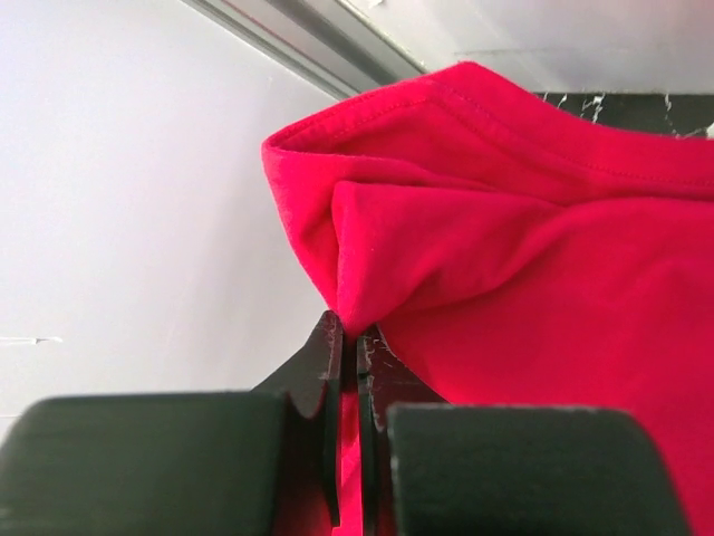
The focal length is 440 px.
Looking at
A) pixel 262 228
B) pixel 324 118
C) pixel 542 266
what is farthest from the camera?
pixel 262 228

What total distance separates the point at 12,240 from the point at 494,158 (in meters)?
0.18

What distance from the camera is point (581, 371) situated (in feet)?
0.49

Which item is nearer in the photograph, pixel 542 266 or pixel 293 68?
pixel 542 266

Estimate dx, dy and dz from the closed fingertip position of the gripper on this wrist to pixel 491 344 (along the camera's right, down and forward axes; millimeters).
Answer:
(48, 6, 3)

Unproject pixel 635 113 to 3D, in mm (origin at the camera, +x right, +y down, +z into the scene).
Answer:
(118, -68, 184)

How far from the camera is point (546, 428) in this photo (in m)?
0.03

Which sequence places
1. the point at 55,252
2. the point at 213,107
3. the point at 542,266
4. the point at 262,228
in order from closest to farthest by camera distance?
1. the point at 542,266
2. the point at 55,252
3. the point at 213,107
4. the point at 262,228

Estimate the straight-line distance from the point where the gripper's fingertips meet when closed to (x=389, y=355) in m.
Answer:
0.04

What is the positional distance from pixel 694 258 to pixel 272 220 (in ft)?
0.60

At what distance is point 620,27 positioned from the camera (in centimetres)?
15.8

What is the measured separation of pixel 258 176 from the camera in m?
0.22

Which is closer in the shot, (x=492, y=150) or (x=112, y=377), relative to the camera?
(x=492, y=150)

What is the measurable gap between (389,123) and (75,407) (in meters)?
0.12

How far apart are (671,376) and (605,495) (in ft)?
0.47

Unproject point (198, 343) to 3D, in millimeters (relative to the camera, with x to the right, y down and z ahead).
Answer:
(-83, 37, 225)

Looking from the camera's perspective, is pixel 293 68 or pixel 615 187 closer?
pixel 615 187

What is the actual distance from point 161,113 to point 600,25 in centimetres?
17.7

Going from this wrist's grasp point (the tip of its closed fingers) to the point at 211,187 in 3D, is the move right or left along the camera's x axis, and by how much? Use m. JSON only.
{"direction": "left", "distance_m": 0.068}

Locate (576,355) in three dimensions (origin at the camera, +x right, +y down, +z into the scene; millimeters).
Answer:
(76, 29, 150)

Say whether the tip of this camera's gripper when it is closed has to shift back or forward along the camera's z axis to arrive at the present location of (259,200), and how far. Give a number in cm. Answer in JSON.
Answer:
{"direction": "forward", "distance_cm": 7.3}

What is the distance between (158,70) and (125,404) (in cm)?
18.3

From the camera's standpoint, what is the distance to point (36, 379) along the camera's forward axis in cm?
18.3

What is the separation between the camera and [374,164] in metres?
0.13

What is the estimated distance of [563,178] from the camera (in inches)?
5.77

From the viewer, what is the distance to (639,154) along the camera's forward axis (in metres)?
0.14

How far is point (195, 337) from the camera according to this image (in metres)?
0.22
